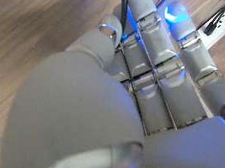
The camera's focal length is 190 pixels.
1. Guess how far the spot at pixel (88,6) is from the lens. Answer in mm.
181 mm
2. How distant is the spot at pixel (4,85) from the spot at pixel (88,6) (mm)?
109 mm
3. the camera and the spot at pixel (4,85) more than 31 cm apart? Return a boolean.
False
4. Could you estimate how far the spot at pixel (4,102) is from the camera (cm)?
19.8 cm
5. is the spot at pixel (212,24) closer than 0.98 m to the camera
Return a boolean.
True
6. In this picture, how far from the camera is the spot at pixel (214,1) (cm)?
41.6 cm
